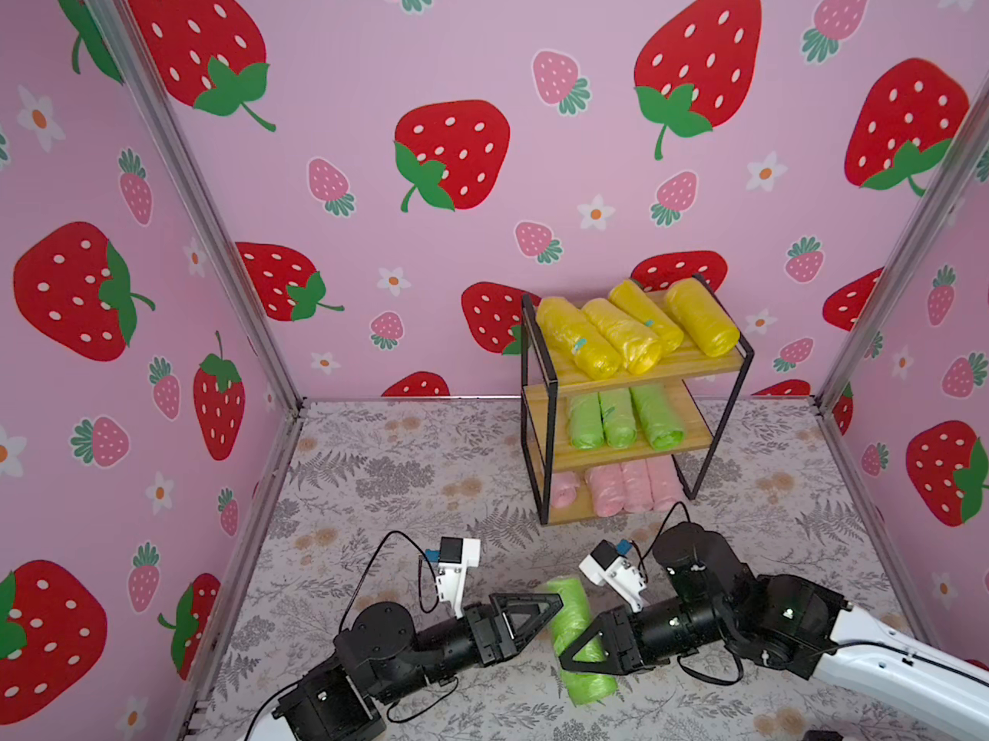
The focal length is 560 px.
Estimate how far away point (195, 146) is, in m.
0.85
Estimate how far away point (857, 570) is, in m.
0.98
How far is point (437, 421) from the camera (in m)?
1.20
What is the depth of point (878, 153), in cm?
87.8
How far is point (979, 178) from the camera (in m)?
0.86
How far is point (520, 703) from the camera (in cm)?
84.0
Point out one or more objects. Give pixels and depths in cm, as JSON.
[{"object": "wooden shelf black metal frame", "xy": [627, 446], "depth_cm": 91.4}]
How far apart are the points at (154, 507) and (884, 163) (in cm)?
124.0
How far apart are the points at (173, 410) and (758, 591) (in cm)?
86.2
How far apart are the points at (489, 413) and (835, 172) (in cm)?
75.5
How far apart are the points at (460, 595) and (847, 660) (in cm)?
37.0
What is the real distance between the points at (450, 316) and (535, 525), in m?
0.45
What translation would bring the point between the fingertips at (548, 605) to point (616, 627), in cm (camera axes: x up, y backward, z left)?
-1.1, 4.6, -7.2
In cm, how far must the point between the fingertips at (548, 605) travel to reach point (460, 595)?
10.6
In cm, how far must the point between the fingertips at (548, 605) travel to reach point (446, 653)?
13.0
